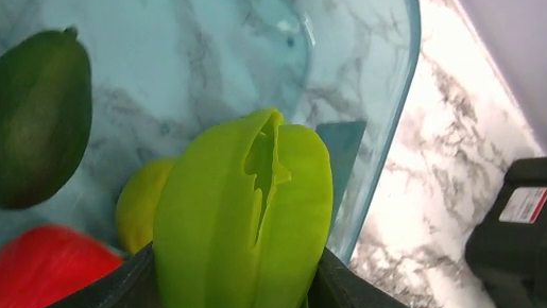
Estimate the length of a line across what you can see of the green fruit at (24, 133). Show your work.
Real size ≈ 8.2 cm
Edges: (21, 42), (27, 206)
Size in pixels = √((27 - 21)² + (206 - 42)²) = 164 px
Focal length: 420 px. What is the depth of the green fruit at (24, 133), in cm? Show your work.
Depth = focal length · real size / size in pixels = 420 · 8.2 / 164 = 21.0 cm
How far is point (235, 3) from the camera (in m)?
0.32
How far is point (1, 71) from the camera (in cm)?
19.9
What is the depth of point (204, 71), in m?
0.30
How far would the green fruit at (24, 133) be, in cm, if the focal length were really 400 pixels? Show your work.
Depth = focal length · real size / size in pixels = 400 · 8.2 / 164 = 20.0 cm
